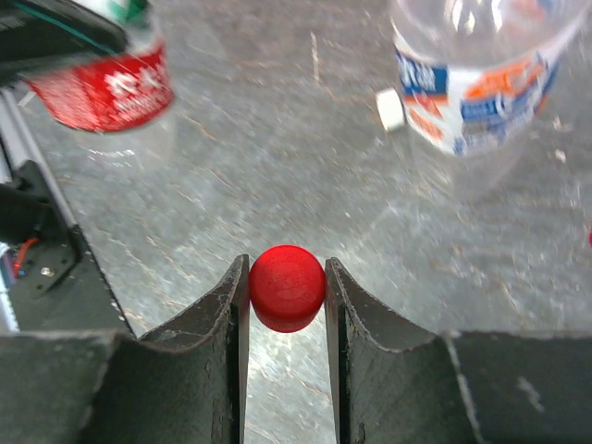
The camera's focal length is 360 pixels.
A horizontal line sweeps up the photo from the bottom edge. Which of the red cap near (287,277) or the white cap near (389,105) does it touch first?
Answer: The red cap
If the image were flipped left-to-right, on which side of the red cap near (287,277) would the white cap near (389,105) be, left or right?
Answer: Left
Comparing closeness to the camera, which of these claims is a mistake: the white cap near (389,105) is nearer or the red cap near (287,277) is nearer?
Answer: The white cap is nearer
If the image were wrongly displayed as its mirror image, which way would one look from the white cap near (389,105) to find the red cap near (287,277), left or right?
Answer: Right
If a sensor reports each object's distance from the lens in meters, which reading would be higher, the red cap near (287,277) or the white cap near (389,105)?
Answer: The white cap
